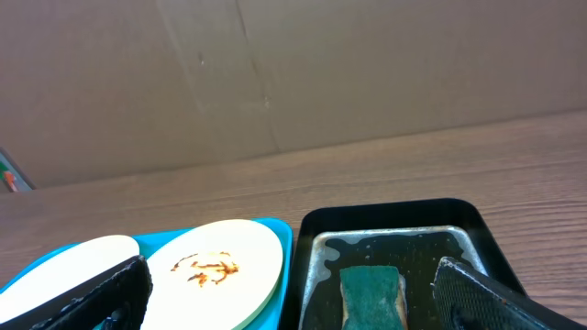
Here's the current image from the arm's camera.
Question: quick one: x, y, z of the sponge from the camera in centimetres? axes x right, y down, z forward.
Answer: 7.3, 10.8, 26.7

